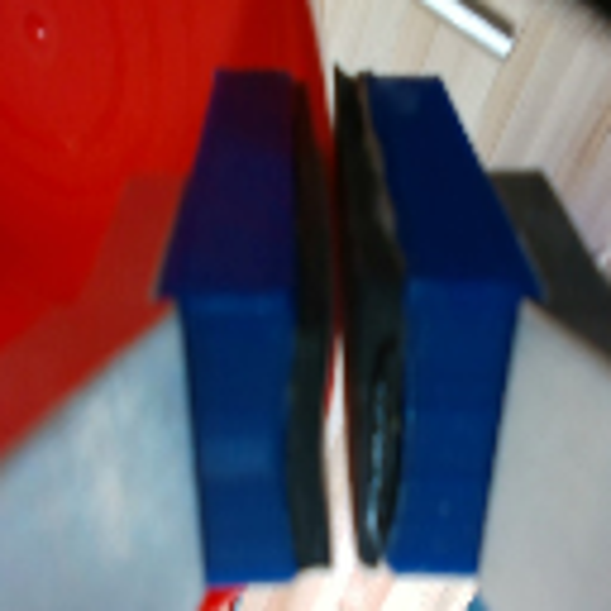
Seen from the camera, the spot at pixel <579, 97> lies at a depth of 51.3 cm.
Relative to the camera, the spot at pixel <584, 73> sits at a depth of 50.6 cm.
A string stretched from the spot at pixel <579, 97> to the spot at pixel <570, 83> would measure 1.3 cm.
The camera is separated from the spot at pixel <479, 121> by 52.5 cm.
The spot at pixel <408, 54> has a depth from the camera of 51.3 cm.
